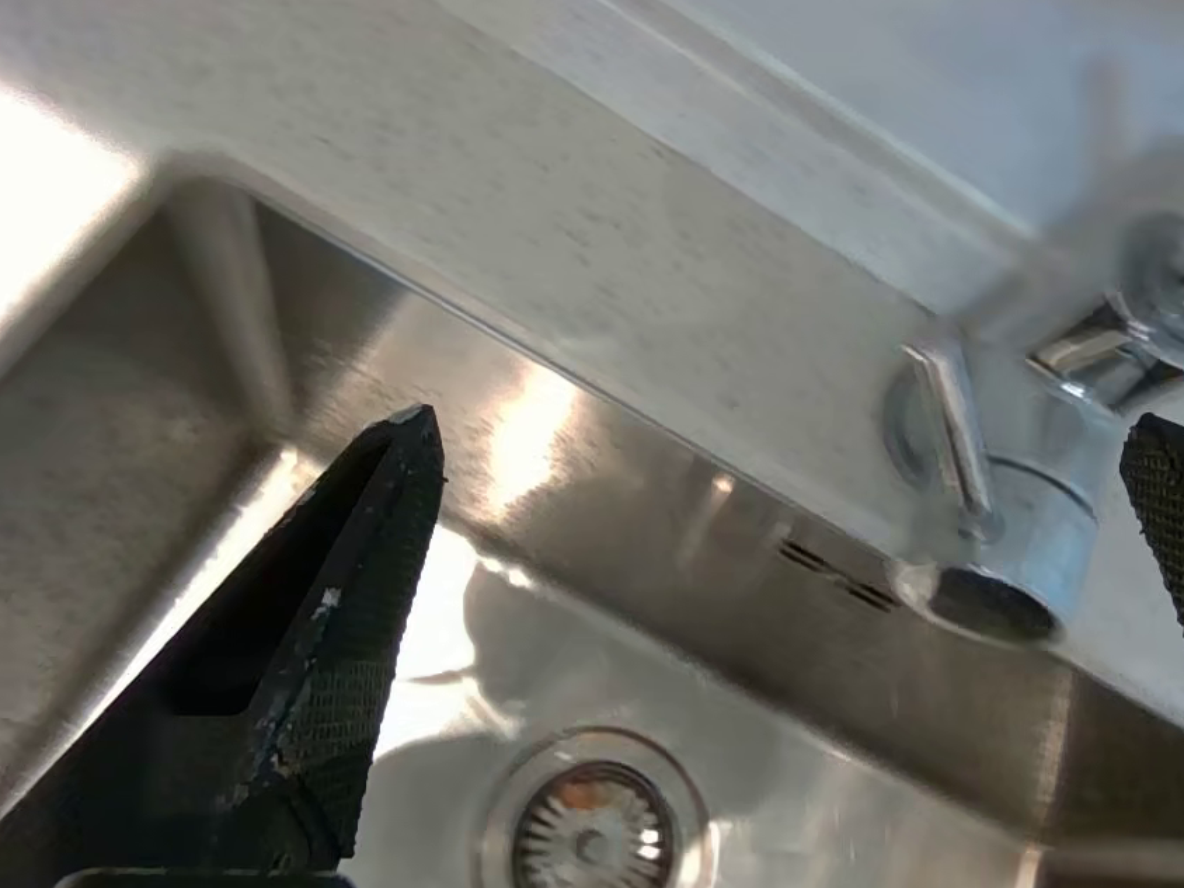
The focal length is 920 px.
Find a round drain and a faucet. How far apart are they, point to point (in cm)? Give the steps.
Round drain: pixel (595, 855), depth: about 45.6 cm
Faucet: pixel (1007, 413), depth: about 23.9 cm
Difference in the image plane: about 24.7 cm
Depth difference = 45.6 - 23.9 = 21.7 cm
Total distance = sqrt(difference in the image plane^2 + depth difference^2) = sqrt(24.7^2 + 21.7^2) = 32.9 cm
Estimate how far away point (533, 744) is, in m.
0.46
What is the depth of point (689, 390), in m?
0.30
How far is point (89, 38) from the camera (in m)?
0.27
